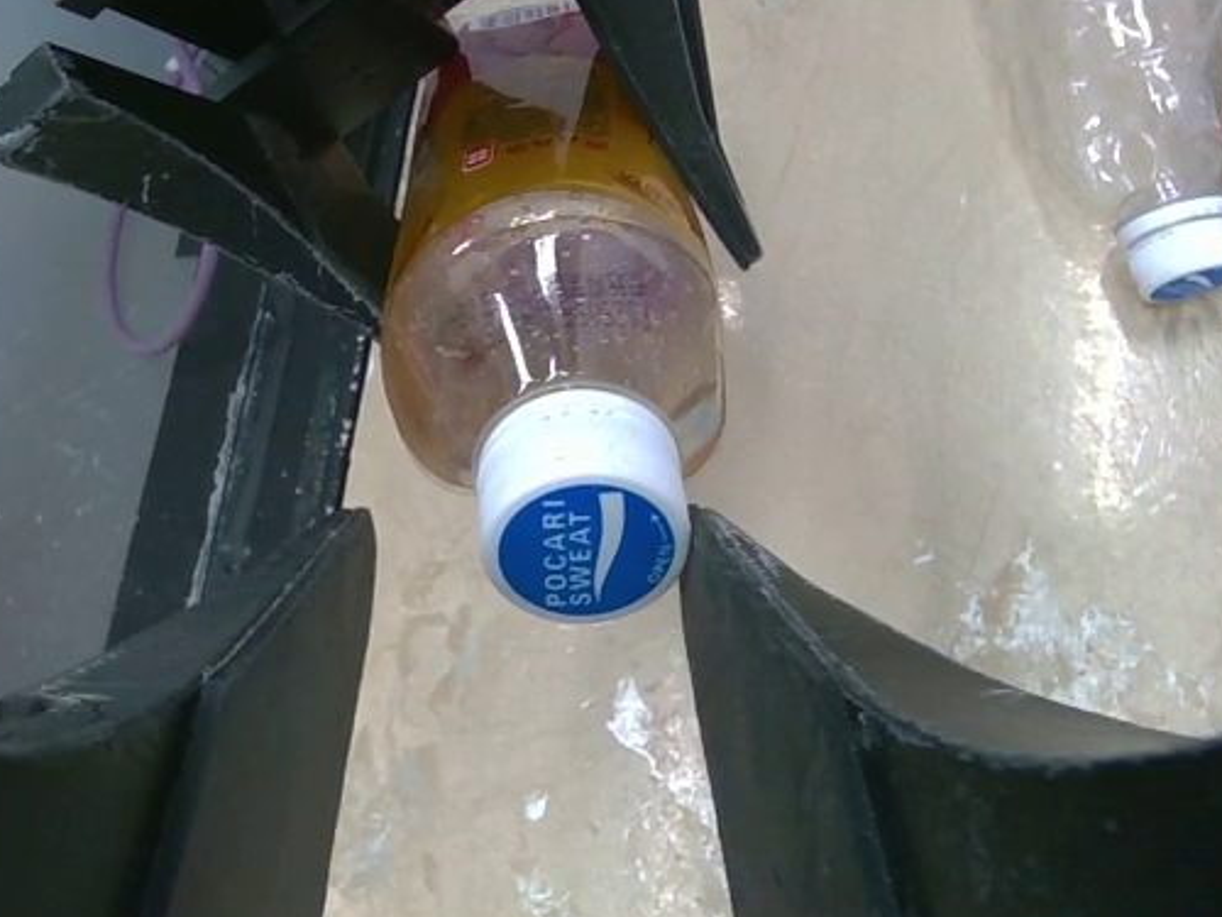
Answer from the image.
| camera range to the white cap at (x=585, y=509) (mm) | 127 |
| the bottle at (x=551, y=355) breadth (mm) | 56 |
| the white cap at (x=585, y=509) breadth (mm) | 28 |
